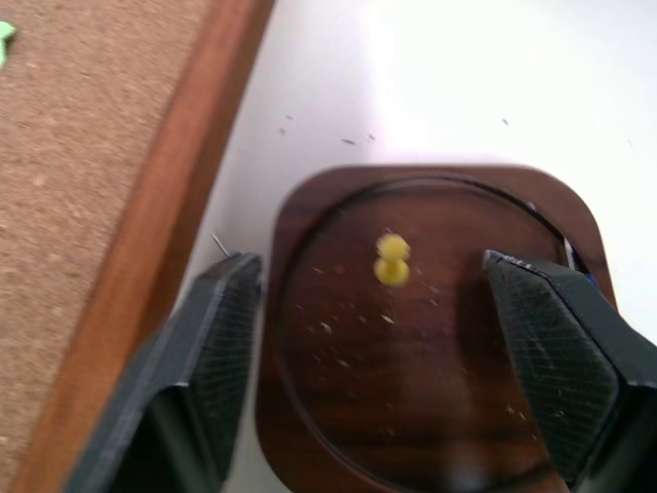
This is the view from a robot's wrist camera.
Could you tell me how far apart point (506, 476) and point (260, 183) really are in centimeters? Leave out the unit.
10.5
Report the depth value at point (18, 309). Use centimeters. Leave out the unit.
11.2
Depth comparison between point (440, 44) and point (506, 476): which is farther?
point (440, 44)
From where this photo was taken, how far away is point (366, 277) in centimeters? Leave out the unit.
11.0
Compute the depth of point (353, 330) in camera coordinates. Use centimeters. Leave out the unit.
10.5
i need the depth for point (260, 183)
Use centimeters. Leave out the unit.
13.4
depth from camera for point (27, 313)
Use centimeters. Leave out the unit.
11.1
